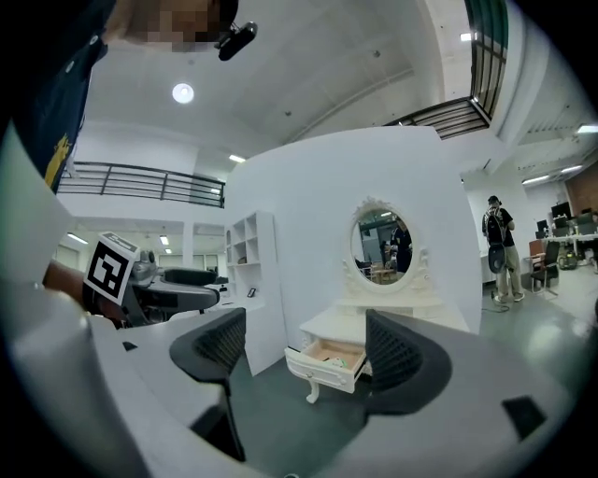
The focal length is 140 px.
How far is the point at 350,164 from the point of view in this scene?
3.900ft

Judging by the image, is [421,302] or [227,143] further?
[227,143]

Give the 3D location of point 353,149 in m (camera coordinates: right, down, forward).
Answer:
(0.498, -0.866, 1.168)

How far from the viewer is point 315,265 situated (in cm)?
145.0

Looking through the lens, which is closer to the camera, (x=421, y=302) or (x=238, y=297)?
(x=421, y=302)

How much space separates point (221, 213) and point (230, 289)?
7.502 ft

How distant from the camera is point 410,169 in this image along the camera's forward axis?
2.789 feet

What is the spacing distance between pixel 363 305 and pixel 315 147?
66.40 inches

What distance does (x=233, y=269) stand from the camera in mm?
2233

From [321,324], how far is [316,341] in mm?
146

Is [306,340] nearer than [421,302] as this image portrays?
No

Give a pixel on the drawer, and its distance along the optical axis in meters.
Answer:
[321, 369], 0.549 meters

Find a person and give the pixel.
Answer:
(501, 247)

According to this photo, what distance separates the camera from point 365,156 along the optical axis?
109.2cm

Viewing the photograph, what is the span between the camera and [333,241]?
130.9 centimetres

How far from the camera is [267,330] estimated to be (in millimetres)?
1548

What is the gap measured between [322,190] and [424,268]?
1.122 meters

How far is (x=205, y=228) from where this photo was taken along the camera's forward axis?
3.502m

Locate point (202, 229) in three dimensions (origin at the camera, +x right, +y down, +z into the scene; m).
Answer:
(-2.819, -0.328, 3.554)
